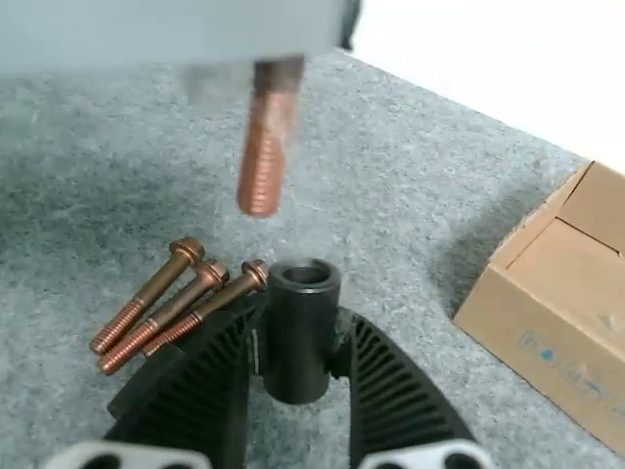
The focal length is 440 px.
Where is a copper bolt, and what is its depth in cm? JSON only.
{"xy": [187, 251], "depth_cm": 24.1}
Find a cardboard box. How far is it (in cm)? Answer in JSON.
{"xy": [545, 303], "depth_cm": 20.3}
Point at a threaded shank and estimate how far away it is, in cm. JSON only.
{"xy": [124, 319], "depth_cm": 21.1}
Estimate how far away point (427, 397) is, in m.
0.09
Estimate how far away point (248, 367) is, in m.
0.11
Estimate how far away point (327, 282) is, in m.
0.11
